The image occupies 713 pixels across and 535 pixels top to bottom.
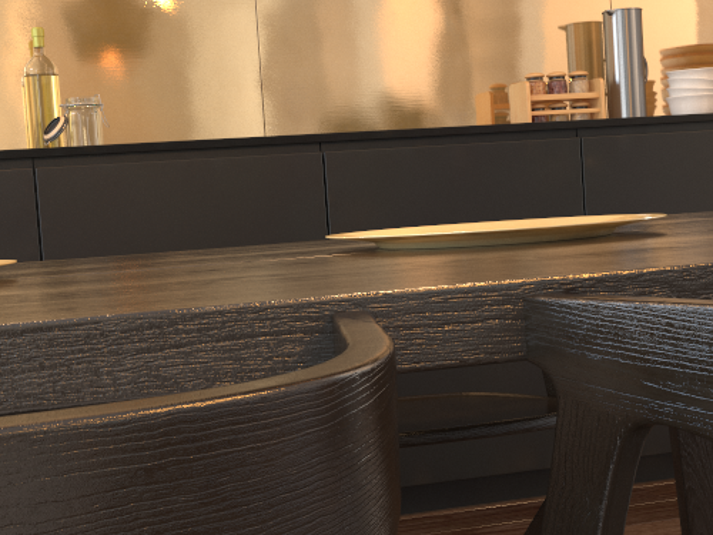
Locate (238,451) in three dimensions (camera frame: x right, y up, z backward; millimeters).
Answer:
(-38, -59, -405)

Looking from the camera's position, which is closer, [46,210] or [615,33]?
[46,210]

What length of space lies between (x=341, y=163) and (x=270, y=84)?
0.75 meters

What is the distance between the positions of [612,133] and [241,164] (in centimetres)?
91

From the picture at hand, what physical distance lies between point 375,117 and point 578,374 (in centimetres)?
293

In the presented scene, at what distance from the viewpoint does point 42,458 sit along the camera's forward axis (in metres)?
0.37

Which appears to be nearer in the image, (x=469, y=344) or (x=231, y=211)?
(x=469, y=344)

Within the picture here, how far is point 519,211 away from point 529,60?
900mm

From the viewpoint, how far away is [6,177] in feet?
8.60

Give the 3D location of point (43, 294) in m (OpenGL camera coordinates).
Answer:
(-0.22, -0.02, -0.89)

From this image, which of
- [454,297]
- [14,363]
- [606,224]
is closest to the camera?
[14,363]

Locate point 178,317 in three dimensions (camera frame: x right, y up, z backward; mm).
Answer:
(-94, -26, -664)

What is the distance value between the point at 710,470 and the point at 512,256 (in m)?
1.08

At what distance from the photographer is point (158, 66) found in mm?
3400

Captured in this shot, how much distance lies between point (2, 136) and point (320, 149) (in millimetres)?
962

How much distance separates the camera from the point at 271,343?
26.7 inches

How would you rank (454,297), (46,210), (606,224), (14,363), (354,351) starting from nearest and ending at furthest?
(354,351)
(14,363)
(454,297)
(606,224)
(46,210)

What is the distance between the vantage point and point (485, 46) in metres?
3.66

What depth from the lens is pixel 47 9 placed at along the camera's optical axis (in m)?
3.32

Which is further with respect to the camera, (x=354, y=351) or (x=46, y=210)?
(x=46, y=210)

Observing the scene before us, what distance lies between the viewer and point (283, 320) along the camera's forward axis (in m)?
0.68

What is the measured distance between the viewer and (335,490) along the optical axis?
44 cm

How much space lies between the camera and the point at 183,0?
341 centimetres
